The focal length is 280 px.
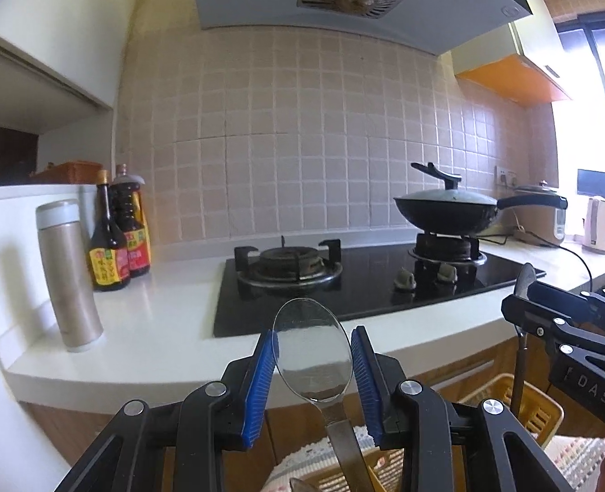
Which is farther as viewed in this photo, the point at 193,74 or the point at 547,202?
the point at 193,74

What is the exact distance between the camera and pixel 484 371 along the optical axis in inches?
14.38

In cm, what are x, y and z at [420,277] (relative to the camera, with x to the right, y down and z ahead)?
(23.4, 6.0, 51.1)

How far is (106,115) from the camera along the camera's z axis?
0.627 metres

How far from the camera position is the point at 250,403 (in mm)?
74

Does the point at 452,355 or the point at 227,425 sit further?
the point at 452,355

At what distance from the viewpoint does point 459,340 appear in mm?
308

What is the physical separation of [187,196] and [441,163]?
891 millimetres

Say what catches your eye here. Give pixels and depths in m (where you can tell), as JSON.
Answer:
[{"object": "yellow slatted basket", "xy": [384, 482]}, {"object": "clear plastic spoon", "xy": [312, 353]}, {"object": "black gas hob", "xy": [360, 275], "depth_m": 0.546}, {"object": "lidded wok", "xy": [445, 208], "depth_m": 0.551}, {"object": "steel flask", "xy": [69, 275]}]

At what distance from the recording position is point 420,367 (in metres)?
0.301

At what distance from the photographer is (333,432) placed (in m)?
0.107

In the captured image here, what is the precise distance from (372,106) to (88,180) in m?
0.884

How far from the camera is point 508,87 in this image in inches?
32.27

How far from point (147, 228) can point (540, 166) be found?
169.1 cm

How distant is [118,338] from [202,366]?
163 millimetres

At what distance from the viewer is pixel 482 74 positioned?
2.553ft

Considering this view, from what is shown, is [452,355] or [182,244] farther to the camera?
[182,244]

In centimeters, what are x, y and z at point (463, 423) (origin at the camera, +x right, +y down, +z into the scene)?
(4.6, 5.0, 5.8)
